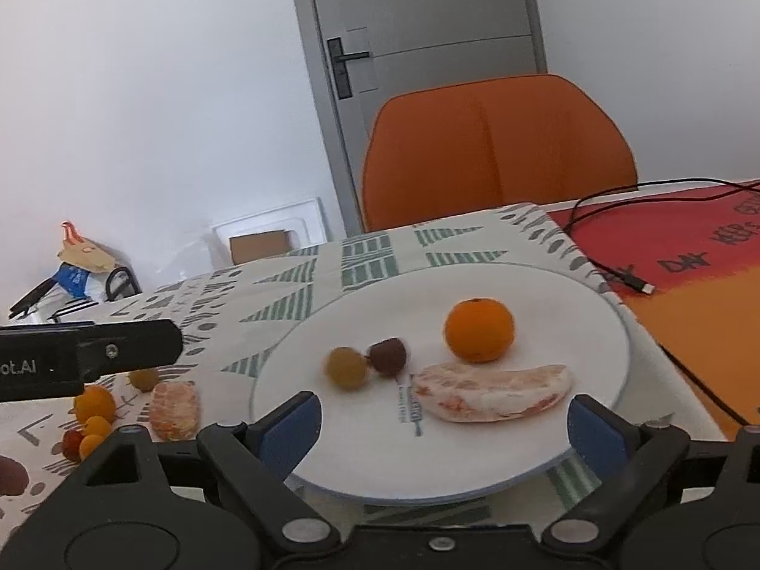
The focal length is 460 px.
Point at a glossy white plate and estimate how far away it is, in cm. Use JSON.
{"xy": [383, 453], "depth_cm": 22.2}
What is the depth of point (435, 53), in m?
1.53
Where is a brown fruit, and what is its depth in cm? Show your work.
Position in the image: (345, 367)
Endpoints: (327, 358), (366, 378)
Apparent size = sqrt((366 - 327)^2 + (378 - 358)^2) = 44 px
True size ≈ 2.7 cm
Distance = focal length * true size / apparent size = 460 * 2.7 / 44 = 28.2 cm
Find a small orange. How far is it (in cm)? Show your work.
Position in the image: (477, 331)
Endpoints: (444, 330), (514, 330)
Apparent size = 514 - 444 = 70 px
True size ≈ 4.3 cm
Distance = focal length * true size / apparent size = 460 * 4.3 / 70 = 28.3 cm
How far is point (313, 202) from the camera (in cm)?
169.3
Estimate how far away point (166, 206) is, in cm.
161.4
